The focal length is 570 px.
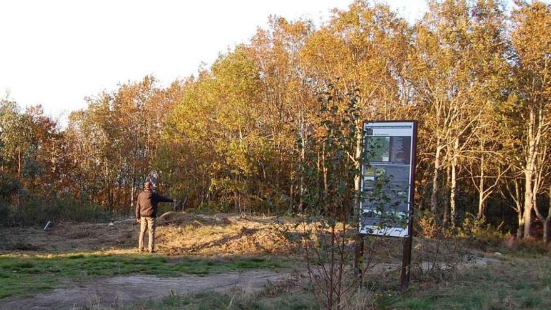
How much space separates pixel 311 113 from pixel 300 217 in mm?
22838

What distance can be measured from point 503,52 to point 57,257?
20936 mm

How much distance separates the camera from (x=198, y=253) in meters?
16.5

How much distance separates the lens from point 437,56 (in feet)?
82.8

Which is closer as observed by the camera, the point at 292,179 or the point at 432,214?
the point at 292,179

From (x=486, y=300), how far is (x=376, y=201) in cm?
285

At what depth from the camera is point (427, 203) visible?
15.4m

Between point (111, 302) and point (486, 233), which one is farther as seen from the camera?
point (486, 233)

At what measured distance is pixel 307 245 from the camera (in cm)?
677

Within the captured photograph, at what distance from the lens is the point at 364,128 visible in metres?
7.44

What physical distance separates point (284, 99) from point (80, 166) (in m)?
19.0

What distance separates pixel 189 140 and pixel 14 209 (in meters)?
16.7

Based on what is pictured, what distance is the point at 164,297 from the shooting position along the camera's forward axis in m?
9.20

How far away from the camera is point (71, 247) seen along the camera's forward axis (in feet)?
58.3

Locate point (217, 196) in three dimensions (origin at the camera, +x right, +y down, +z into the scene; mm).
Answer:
(-4319, 3128, 42500)

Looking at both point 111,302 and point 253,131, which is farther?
point 253,131

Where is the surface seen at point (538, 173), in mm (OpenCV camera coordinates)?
(13764, 982, 29797)

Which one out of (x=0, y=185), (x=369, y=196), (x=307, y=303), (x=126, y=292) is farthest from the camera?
(x=0, y=185)

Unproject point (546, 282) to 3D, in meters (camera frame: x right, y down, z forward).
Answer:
(5.10, 2.40, 10.70)

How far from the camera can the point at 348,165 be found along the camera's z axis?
6.40m

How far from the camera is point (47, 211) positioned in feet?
77.3

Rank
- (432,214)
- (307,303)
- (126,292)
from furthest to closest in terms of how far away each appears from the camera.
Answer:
(432,214) → (126,292) → (307,303)

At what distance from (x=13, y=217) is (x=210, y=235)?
9.12 meters
